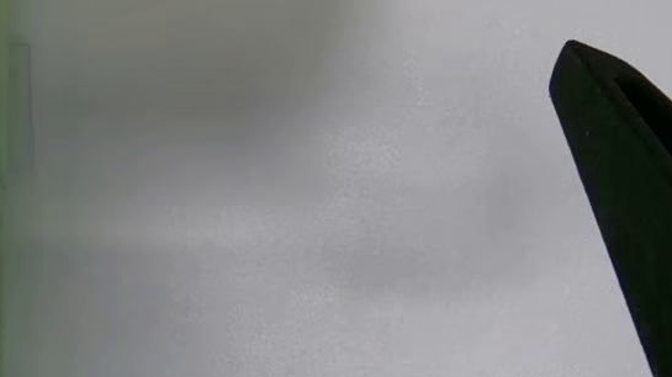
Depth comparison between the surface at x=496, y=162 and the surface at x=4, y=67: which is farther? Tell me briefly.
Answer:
Probably the surface at x=496, y=162.
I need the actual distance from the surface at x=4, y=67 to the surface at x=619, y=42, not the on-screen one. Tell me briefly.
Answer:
~0.148 m
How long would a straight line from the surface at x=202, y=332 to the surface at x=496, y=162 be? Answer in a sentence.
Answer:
It comes to 0.083 m.
